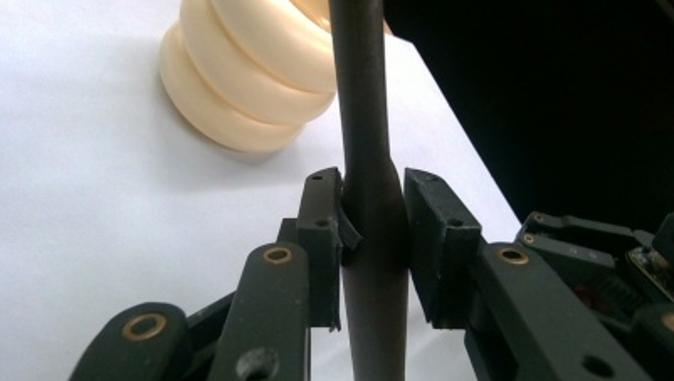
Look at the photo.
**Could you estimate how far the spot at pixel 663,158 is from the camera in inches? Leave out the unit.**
33.1

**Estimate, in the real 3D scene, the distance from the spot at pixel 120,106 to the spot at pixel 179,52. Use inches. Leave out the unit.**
1.7

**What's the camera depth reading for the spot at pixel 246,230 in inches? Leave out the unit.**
8.4

